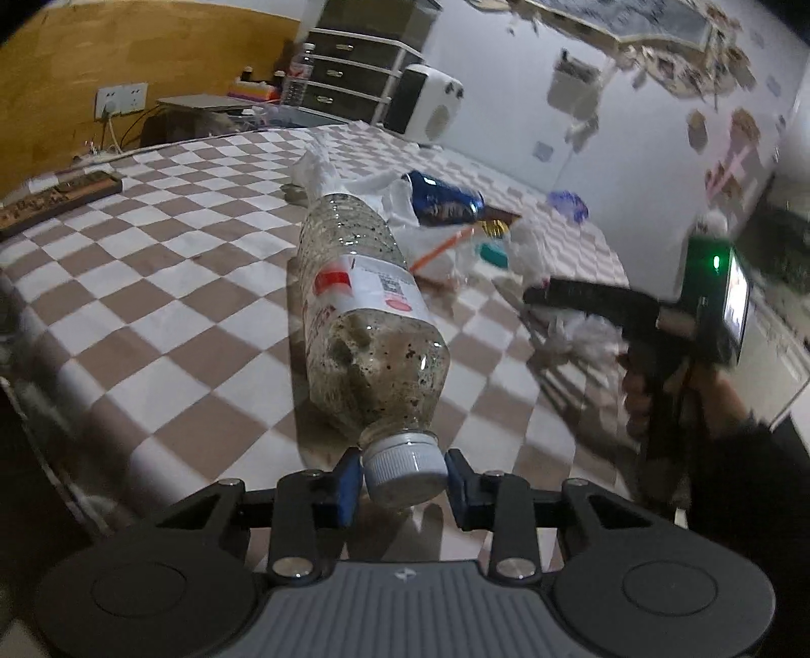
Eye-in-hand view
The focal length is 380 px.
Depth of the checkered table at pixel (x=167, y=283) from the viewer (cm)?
22.2 centimetres

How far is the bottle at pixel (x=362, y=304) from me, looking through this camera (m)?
0.152 metres

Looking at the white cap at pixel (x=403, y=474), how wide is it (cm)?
2.6 centimetres

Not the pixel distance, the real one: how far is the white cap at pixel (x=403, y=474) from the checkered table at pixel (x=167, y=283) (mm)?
218 millimetres

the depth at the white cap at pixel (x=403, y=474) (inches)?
4.5 inches

